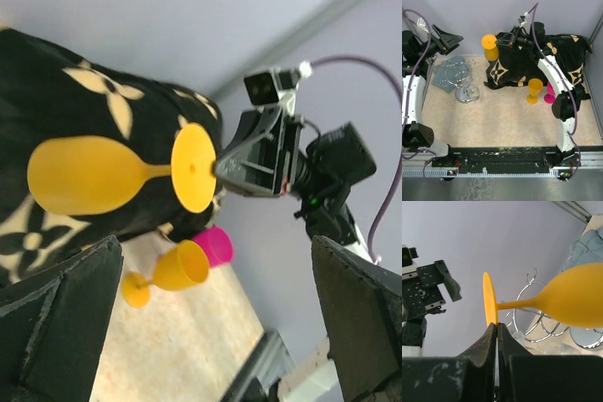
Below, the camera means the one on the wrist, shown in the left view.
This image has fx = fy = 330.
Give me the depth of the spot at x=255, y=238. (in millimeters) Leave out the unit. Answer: 1000
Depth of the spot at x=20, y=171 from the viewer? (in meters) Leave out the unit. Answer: 0.424
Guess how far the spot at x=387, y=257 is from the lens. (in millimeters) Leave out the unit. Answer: 826
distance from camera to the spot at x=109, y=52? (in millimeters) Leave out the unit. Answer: 605
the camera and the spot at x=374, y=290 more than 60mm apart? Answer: Yes
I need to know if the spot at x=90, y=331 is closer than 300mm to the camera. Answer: Yes
